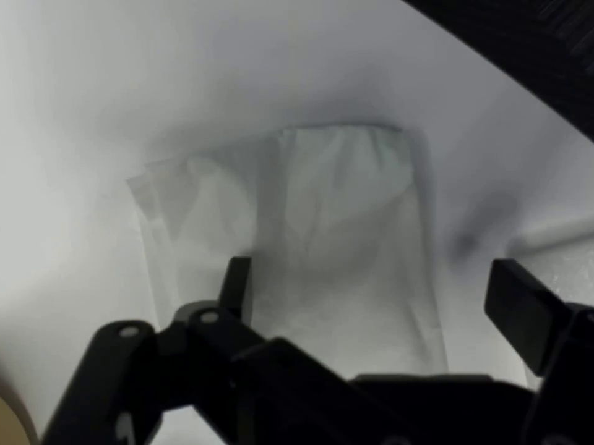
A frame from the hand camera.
At what distance from the camera does the point at (344, 271) appear in inches? Format: JSON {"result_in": 7.4}
At what distance from the camera does the point at (47, 224) appear in inches? Format: JSON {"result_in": 7.0}
At what distance from the camera does the point at (469, 271) appear in inches? Format: JSON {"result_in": 7.7}
At what distance from the camera does the point at (375, 96) appear in inches? Format: JSON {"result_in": 7.3}
At what distance from the camera does the point at (130, 68) appear in inches? Format: JSON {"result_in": 6.9}
At what distance from the camera does the point at (271, 282) appear in inches? Format: JSON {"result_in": 7.4}
